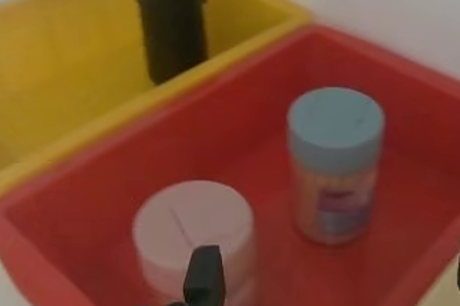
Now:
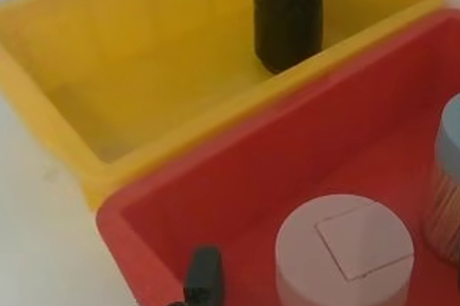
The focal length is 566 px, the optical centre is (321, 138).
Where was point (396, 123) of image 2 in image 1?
[274, 128]
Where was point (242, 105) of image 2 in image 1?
[120, 115]
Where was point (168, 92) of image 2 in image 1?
[66, 114]
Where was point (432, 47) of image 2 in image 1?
[298, 59]
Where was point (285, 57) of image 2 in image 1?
[174, 77]
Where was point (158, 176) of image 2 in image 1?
[39, 179]
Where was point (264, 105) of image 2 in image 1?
[139, 114]
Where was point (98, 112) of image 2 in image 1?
out of view
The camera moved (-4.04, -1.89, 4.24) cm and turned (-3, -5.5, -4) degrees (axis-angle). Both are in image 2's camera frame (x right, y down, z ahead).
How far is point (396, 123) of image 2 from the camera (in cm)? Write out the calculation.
Same point in image 1: (274, 128)
Lens distortion: small
Corrected for the turn = (274, 128) rotated by (3, 5.5, 4) degrees = (330, 97)
Shift in x = 330 - 396 = -66 px
Pixels from centre = 330 - 321 = 9 px
Depth = (focal length * move right - pixels from centre * move ahead) / shift = (566 * (-4.04) - 9 * 4.24) / (-66) = (-2286.64 - 38.16) / (-66) = -2324.8 / (-66) = 35.2 cm
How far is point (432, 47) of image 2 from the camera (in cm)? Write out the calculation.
Same point in image 1: (298, 59)
Lens distortion: small
Corrected for the turn = (298, 59) rotated by (3, 5.5, 4) degrees = (359, 29)
Shift in x = 359 - 432 = -73 px
Pixels from centre = 359 - 321 = 38 px
Depth = (focal length * move right - pixels from centre * move ahead) / shift = (566 * (-4.04) - 38 * 4.24) / (-73) = (-2286.64 - 161.12) / (-73) = -2447.76 / (-73) = 33.5 cm
